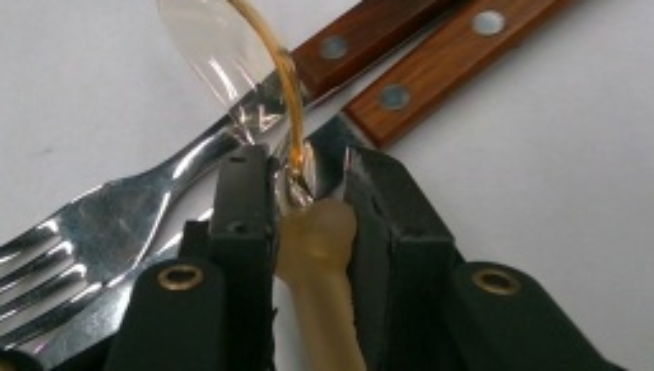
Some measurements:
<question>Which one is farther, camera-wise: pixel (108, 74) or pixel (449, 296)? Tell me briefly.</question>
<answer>Pixel (108, 74), I'd say.</answer>
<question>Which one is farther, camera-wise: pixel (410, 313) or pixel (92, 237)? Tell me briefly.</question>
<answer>Pixel (92, 237), I'd say.</answer>
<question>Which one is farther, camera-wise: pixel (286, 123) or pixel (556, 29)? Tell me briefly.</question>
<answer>Pixel (556, 29), I'd say.</answer>
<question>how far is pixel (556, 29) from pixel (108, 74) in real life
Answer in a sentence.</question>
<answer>It's about 4.3 inches.</answer>
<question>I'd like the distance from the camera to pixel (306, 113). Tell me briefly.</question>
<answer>Roughly 4.5 inches from the viewpoint.</answer>
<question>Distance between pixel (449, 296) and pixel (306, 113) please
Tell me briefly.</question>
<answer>Estimated: 2.2 inches.</answer>
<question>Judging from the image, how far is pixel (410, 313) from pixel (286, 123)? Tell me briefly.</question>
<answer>Best guess: 1.6 inches.</answer>
